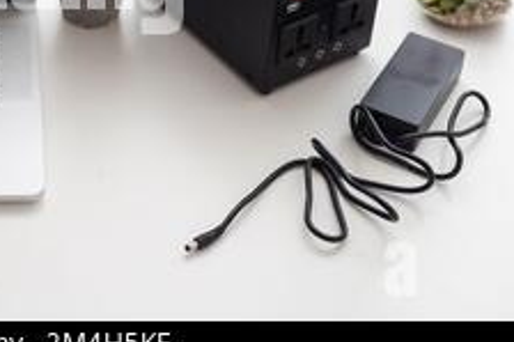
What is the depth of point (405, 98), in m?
1.16
